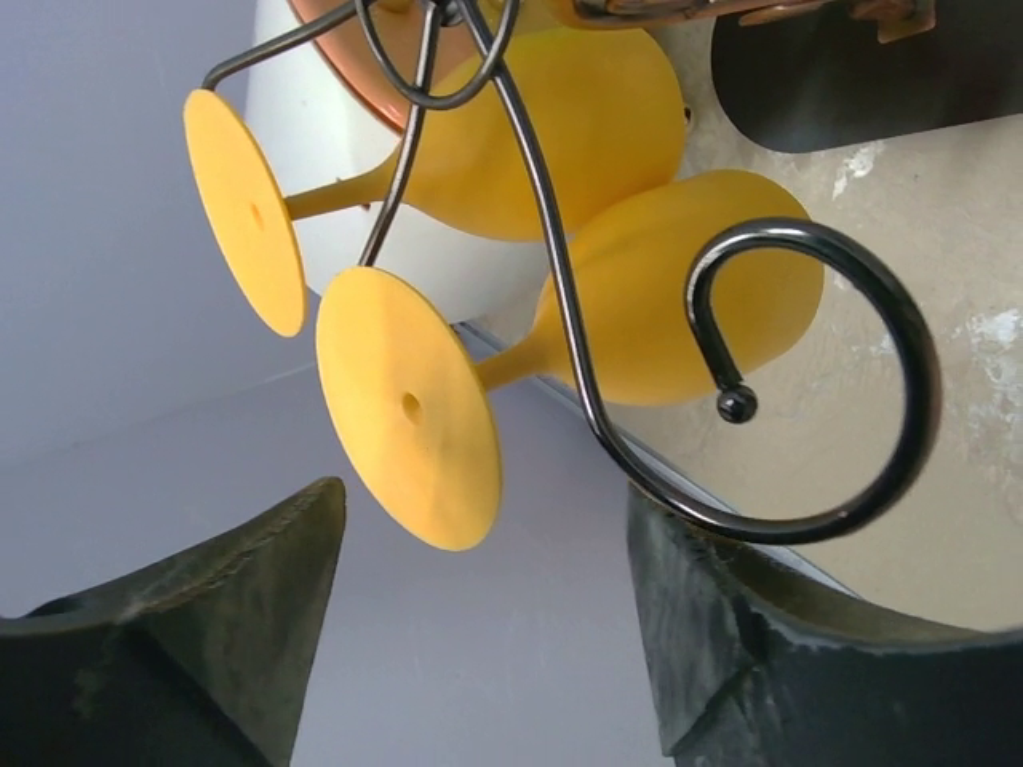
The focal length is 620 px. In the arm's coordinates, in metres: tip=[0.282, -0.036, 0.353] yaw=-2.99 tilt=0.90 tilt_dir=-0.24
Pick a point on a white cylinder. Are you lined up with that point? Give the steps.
White cylinder: pixel (317, 136)
Spot straight below the gripper: (485, 493)
Gap right in the image ≈ -0.232 m
Gap up in the image ≈ 0.048 m
Image right, in the arm's axes = (cos(yaw), sin(yaw)) = (cos(-2.99), sin(-2.99)) = (-0.989, -0.151)
Image up, in the arm's axes = (-sin(yaw), cos(yaw)) = (0.151, -0.989)
Move = gap right × image right + gap up × image up = -0.232 × (-0.989, -0.151) + 0.048 × (0.151, -0.989) = (0.237, -0.012) m
Target = tip + move = (0.282, -0.036) + (0.237, -0.012) = (0.519, -0.048) m
Distance to move = √(0.237² + (-0.012)²) = 0.237 m
Lined up (within 0.02 m)? 0.237 ≥ 0.02, so no
